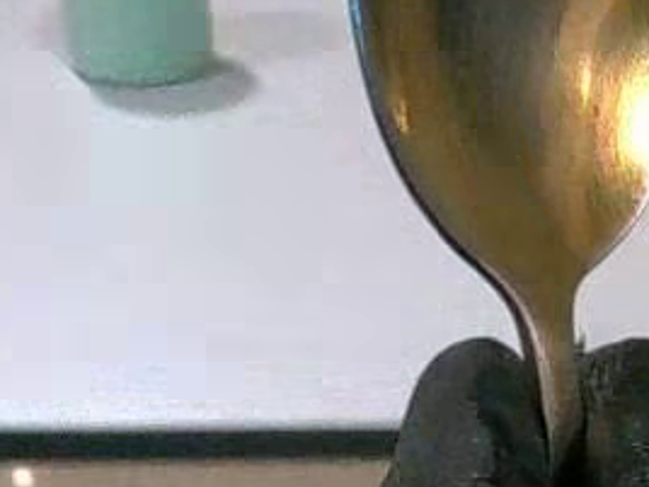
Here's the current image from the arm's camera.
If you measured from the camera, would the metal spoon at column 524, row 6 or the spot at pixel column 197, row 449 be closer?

metal spoon at column 524, row 6

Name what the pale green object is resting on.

The white surface.

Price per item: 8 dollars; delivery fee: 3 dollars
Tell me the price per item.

The price per item is 8 dollars.

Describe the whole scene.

A shiny, gold-toned metal spoon is held upright between two dark gripper fingers at the lower right. Behind it is a white surface with a dark edge, and the lower part of a pale green object is visible at the top left.

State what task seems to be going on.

A gripper is holding a spoon, apparently to pick it up or move it.

